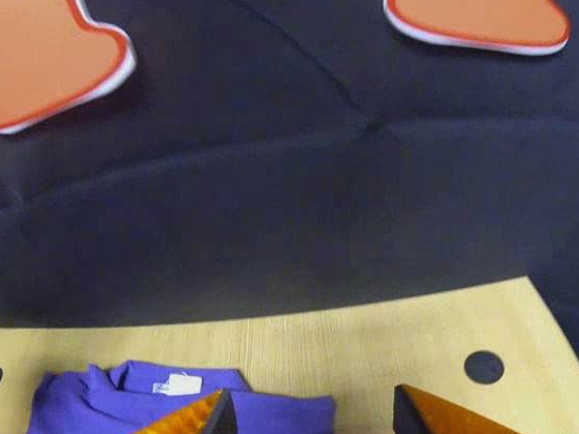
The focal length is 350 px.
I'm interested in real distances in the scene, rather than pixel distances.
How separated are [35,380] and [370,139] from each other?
63.8 cm

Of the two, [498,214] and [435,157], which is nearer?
[435,157]

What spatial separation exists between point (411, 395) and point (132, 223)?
282mm

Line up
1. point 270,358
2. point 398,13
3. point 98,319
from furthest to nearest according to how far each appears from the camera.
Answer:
1. point 98,319
2. point 270,358
3. point 398,13

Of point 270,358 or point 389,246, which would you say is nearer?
point 389,246

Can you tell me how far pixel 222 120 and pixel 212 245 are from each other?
15.1cm

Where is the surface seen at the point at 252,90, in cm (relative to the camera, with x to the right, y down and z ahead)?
(-2.5, -9.8, 21.5)

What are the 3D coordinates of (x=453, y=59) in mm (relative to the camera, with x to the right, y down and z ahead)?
(113, -132, 196)

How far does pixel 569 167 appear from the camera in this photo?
25.9 centimetres

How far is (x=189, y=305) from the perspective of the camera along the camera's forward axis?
0.422 metres

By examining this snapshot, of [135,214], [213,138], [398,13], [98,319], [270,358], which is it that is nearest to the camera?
[398,13]

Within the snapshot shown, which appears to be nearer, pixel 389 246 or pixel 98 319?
pixel 389 246

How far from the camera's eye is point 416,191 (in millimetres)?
288

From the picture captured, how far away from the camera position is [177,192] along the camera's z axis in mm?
275

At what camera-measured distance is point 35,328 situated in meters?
0.503

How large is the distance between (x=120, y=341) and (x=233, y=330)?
0.647 ft

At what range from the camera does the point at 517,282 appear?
432 millimetres

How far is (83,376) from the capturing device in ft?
1.258

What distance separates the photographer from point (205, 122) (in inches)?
9.04

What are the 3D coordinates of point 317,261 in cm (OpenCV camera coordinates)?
(3.1, 5.4, 35.9)

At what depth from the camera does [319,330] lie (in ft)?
1.402

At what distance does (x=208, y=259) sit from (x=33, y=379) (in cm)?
44.2

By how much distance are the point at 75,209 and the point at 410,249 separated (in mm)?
348
